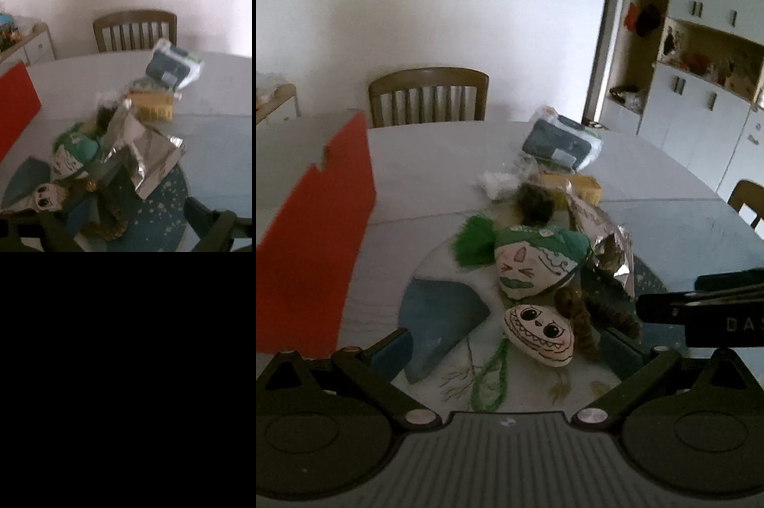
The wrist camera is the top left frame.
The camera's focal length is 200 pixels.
the yellow box seen at <150, 106> depth from viewpoint ... 28.5 centimetres
the spot at <221, 205> ↔ the yellow box seen at <150, 106> distance ... 16.2 centimetres
the spot at <98, 243> distance from lens ... 17.6 centimetres
distance from camera to the brown braid seen at <112, 226> ... 18.0 centimetres
range delta the blue packet seen at <169, 67> minus the silver foil bag seen at <142, 152> ... 14.2 centimetres
camera-to-spot at <85, 116> distance ... 33.9 centimetres
camera distance the spot at <175, 30> minus the spot at <246, 83> ... 61.6 centimetres
